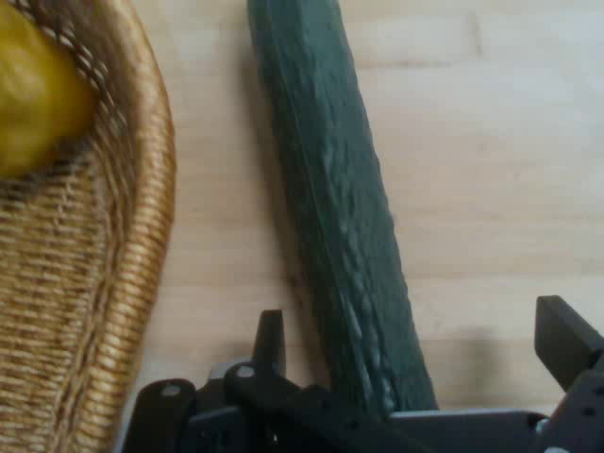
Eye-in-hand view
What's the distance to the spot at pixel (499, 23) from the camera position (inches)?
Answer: about 10.0 inches
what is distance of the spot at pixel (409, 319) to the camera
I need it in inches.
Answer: about 7.5 inches
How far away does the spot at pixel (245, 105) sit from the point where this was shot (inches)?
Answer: about 9.9 inches
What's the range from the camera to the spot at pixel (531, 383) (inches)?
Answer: about 8.4 inches
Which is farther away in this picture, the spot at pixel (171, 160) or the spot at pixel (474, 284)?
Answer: the spot at pixel (474, 284)
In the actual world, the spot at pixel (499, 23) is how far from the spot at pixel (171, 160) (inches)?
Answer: about 6.6 inches
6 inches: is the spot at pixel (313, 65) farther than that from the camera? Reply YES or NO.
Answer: YES
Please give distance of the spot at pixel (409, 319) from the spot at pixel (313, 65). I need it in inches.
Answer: about 3.9 inches
